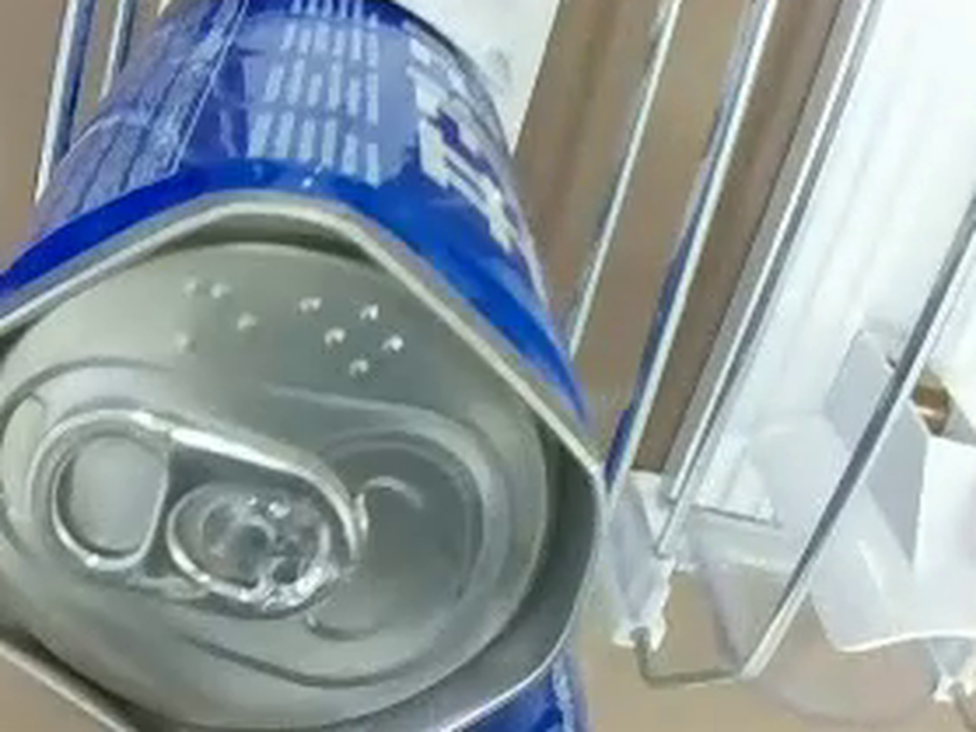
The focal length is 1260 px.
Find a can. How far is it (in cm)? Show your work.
Position in the image: (264, 478)
Edge pixels: (40, 228), (581, 576)
Size in the image = sqrt((581 - 40)**2 + (576 - 228)**2) = 643 px
Physical size ~ 4.8 cm
Depth = focal length * physical size / size in the image = 1260 * 4.8 / 643 = 9.4 cm
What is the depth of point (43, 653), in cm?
9.9
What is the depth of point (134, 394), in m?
0.089
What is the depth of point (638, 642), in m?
0.268
